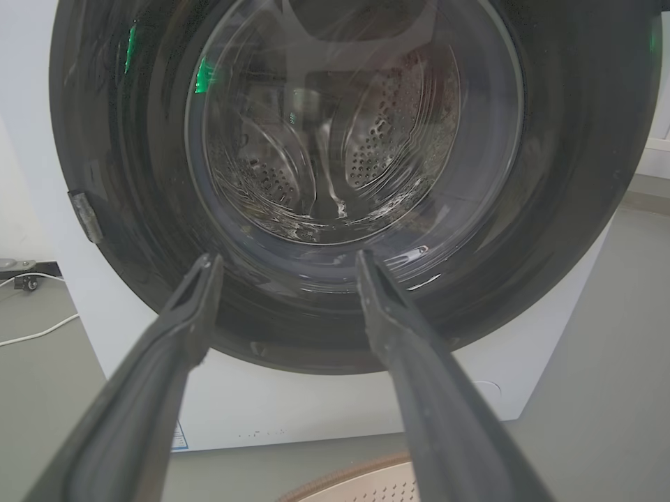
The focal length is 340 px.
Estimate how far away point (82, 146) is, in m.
0.269
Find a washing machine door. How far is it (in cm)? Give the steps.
Pixel: (578, 174)
Edge pixels: (68, 187), (627, 187)
Size in the image = 627 - 68 = 559 px
Real size ≈ 49.3 cm
Distance = focal length × real size / size in the image = 340 × 49.3 / 559 = 30.0 cm
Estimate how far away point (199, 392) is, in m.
0.463
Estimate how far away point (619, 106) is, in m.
0.270
